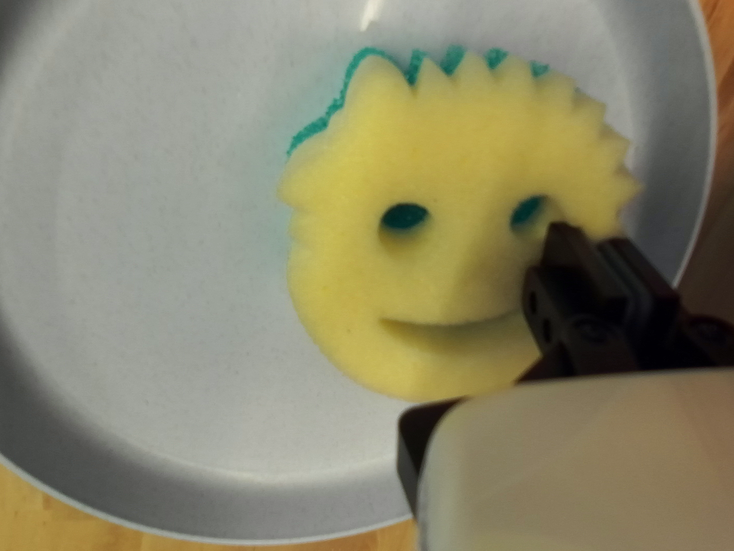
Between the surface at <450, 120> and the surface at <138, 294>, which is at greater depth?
surface at <138, 294>
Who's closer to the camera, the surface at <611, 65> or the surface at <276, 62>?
surface at <276, 62>
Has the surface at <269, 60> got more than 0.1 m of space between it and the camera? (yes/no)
Yes.
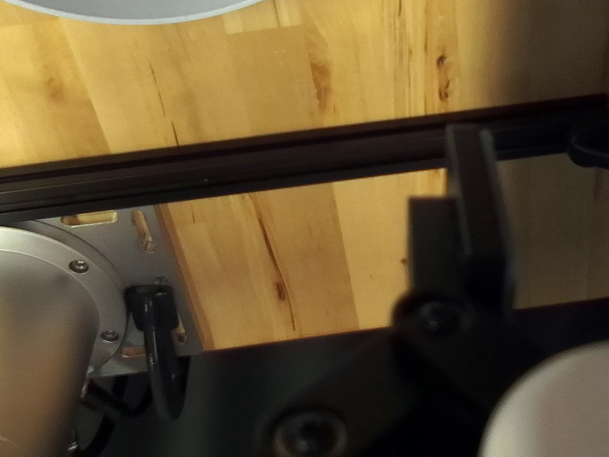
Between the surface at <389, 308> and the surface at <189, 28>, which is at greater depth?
surface at <389, 308>
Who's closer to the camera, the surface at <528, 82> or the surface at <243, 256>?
surface at <528, 82>
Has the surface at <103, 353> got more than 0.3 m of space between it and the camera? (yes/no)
Yes.
